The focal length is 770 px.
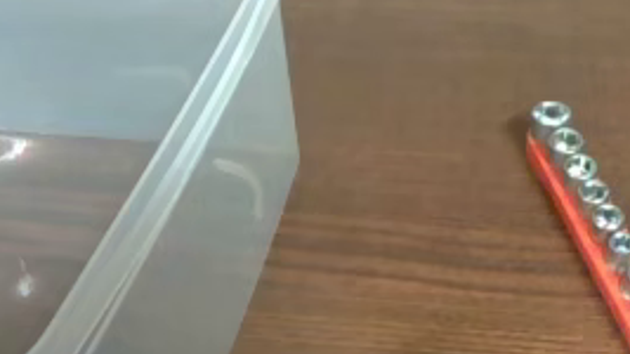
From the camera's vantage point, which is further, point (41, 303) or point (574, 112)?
point (574, 112)

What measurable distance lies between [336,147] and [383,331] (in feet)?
0.32

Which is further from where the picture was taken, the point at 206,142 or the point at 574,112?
the point at 574,112

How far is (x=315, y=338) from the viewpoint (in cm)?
26.9

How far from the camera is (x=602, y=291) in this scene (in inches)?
10.23

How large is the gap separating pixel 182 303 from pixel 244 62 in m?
0.07

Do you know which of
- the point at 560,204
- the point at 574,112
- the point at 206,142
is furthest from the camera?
the point at 574,112

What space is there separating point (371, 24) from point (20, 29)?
0.16m

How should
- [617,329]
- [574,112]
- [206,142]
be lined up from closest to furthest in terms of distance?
[206,142] < [617,329] < [574,112]

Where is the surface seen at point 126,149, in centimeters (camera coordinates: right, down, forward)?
(-8.2, -1.2, 35.6)

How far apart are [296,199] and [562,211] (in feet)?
0.35

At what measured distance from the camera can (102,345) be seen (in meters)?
0.17

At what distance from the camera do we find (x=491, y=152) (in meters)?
0.32

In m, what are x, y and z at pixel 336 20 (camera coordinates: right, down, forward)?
(0.012, -0.082, 0.404)

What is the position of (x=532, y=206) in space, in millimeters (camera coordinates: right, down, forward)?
(86, 12, 294)

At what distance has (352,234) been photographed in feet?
0.98

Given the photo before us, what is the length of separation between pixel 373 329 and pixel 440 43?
16.8cm

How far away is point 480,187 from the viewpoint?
0.31 metres

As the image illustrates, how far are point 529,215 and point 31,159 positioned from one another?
0.22 metres

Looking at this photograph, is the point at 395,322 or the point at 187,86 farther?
the point at 187,86

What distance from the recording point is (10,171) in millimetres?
357

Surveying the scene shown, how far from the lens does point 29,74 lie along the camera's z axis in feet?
1.16

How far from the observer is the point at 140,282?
0.614 feet
